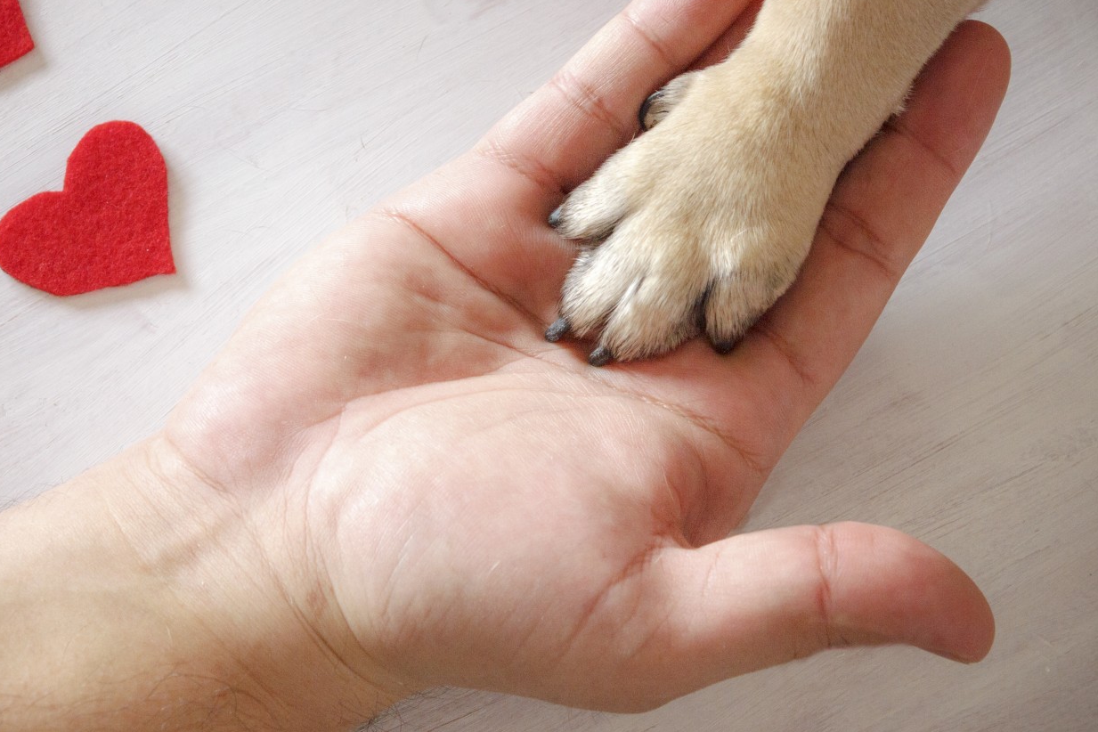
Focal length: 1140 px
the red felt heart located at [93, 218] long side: 3.5cm
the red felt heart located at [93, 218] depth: 21.5cm
